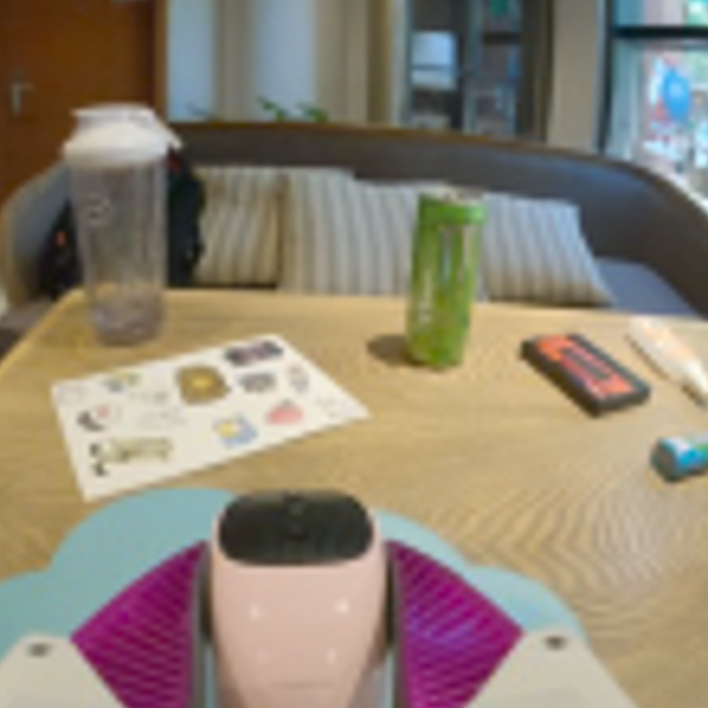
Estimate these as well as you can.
From the viewpoint of this photo, point [659, 292] is 1.29 m away.
The camera depth at point [485, 254] is 1.26 m.
Depth comparison of point [492, 370] and point [312, 434]: the farther is point [492, 370].
In this image, the depth of point [67, 86] is roughly 2.48 m.
Point [318, 653] lies at roughly 0.12 m from the camera.
Relative to the camera, point [170, 22] sits at a depth of 2.36 m.
